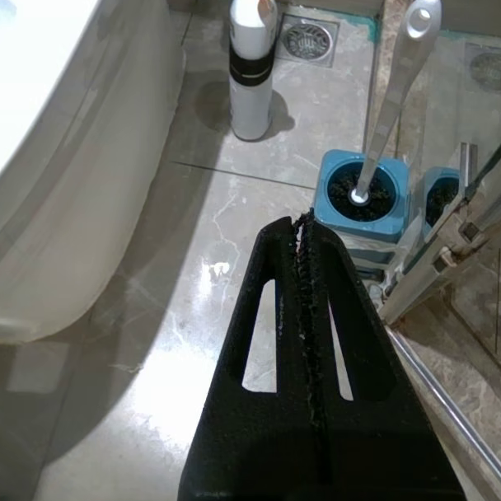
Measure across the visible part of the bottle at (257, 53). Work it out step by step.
Physical size: about 5.6 cm
Endpoints: (230, 51), (273, 55)
Size in pixels = sqrt((273 - 230)^2 + (55 - 51)^2) = 43 px
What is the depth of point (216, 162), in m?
0.804
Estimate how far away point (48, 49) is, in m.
0.385
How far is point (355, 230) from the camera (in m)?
0.583
